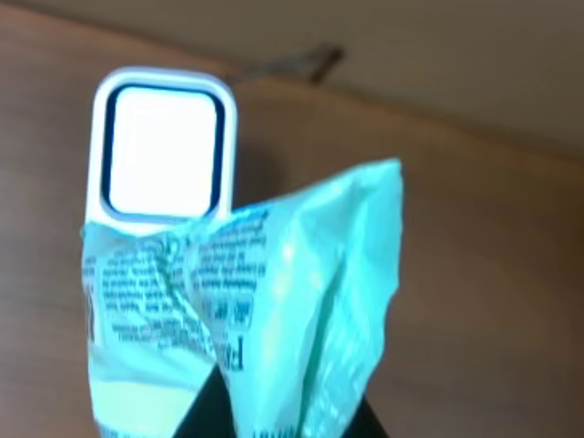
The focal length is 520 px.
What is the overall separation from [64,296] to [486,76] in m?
0.36

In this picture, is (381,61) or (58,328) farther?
(381,61)

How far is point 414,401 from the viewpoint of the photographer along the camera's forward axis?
1.264ft

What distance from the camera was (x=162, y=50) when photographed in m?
0.42

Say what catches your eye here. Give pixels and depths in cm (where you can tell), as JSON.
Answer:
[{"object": "white scanner", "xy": [162, 150], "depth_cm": 32.4}, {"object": "pale green packet", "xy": [243, 308]}]

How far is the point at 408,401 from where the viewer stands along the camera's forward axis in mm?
385

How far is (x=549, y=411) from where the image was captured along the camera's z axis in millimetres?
403

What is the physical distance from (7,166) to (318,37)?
0.26 m

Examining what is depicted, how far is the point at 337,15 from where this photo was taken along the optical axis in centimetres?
38.5

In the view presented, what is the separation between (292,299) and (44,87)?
39.4 cm

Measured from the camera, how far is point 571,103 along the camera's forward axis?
1.420 ft

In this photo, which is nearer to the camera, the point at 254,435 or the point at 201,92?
the point at 254,435

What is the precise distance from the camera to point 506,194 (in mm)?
446

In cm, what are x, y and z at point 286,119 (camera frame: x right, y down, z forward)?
(-0.5, -8.2, 42.7)

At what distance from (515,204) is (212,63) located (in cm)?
28.3

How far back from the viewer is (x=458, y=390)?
0.39m

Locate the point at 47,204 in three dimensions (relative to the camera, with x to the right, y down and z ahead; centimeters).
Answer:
(-17.7, -1.1, 37.4)

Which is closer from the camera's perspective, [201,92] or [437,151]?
[201,92]
